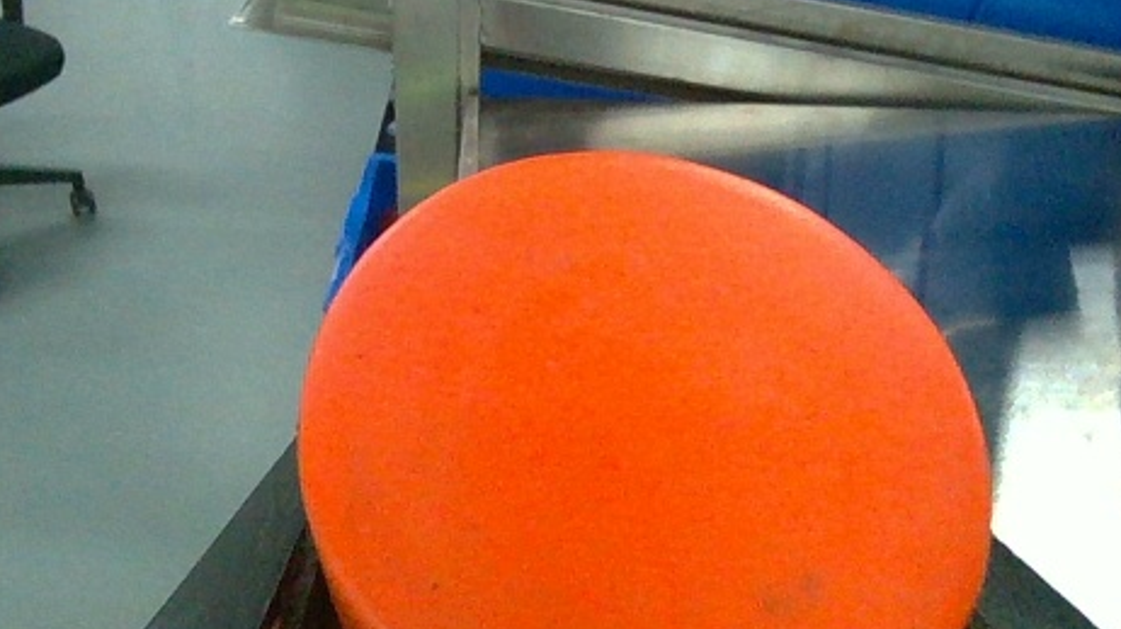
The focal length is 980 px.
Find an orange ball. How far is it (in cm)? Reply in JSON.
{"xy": [641, 431], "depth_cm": 6.3}
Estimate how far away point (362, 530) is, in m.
0.062
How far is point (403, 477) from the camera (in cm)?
6.3
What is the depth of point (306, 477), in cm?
6.5
